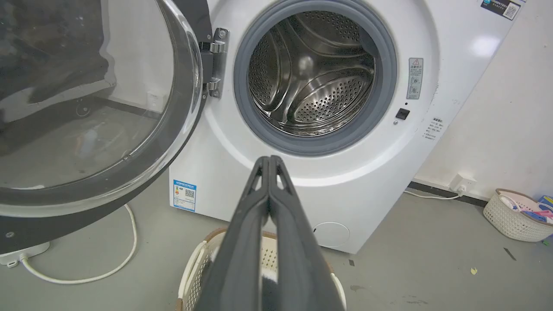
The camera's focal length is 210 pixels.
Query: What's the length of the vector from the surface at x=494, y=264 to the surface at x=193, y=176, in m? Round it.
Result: 1.21m
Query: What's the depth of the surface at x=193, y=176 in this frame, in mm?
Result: 566mm
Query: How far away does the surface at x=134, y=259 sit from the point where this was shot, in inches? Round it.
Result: 20in
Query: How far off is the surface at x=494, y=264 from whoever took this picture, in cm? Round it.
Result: 81cm
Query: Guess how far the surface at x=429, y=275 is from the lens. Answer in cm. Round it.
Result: 70cm
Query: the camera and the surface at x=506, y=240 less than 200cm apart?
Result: Yes
